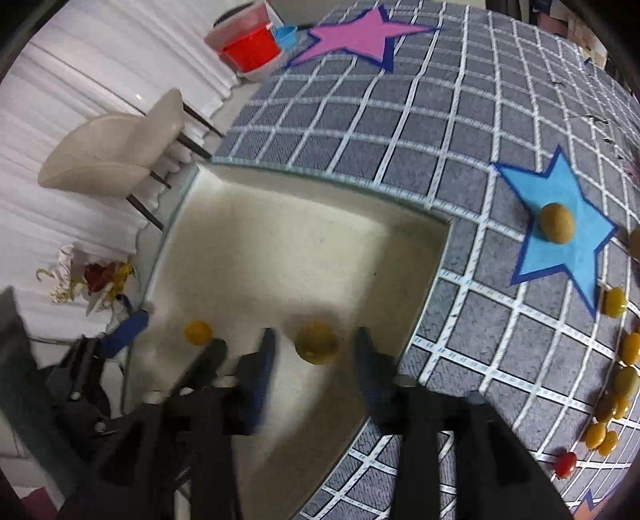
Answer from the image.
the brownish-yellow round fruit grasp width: 2.7 cm.
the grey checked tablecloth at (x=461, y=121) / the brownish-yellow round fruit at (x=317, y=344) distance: 19.7 cm.
